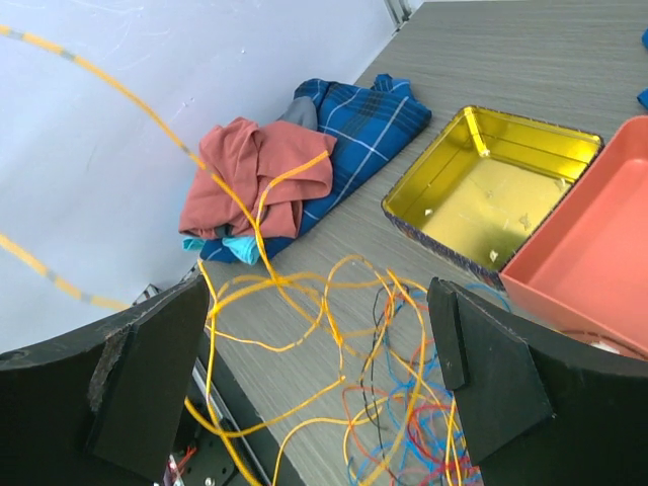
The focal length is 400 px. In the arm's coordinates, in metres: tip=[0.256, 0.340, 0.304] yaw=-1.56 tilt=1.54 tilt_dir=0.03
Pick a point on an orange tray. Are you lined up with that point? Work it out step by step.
Orange tray: pixel (577, 275)
Spot straight below the gripper: (488, 437)
Offset right in the picture: about 0.113 m
Offset up in the picture: about 0.126 m
Picture right, in the arm's axes = (cos(yaw), sin(yaw)) = (cos(-1.56), sin(-1.56)) = (0.011, -1.000)
Picture up, in the arm's axes = (-sin(yaw), cos(yaw)) = (1.000, 0.011)
Move = offset right * picture right + offset up * picture up = 0.113 * (0.011, -1.000) + 0.126 * (1.000, 0.011) = (0.127, -0.112) m
Goal = tip + move = (0.256, 0.340) + (0.127, -0.112) = (0.383, 0.228) m
Distance to move = sqrt(0.127^2 + (-0.112)^2) = 0.169 m
Lined up (within 0.02 m)? 0.169 >= 0.02, so no
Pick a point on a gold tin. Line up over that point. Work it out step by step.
Gold tin: pixel (478, 192)
Spot straight below the gripper: (488, 437)
Offset right in the picture: about 0.053 m, after correcting for the viewing angle (in raw pixels, the point is left of the landing spot)
Offset up in the picture: about 0.257 m
Picture right, in the arm's axes = (cos(yaw), sin(yaw)) = (cos(-1.56), sin(-1.56)) = (0.011, -1.000)
Picture up, in the arm's axes = (-sin(yaw), cos(yaw)) = (1.000, 0.011)
Move = offset right * picture right + offset up * picture up = 0.053 * (0.011, -1.000) + 0.257 * (1.000, 0.011) = (0.258, -0.050) m
Goal = tip + move = (0.256, 0.340) + (0.258, -0.050) = (0.514, 0.290) m
Distance to move = sqrt(0.258^2 + (-0.050)^2) = 0.263 m
Lined up to begin with (within 0.02 m)? 0.263 >= 0.02, so no
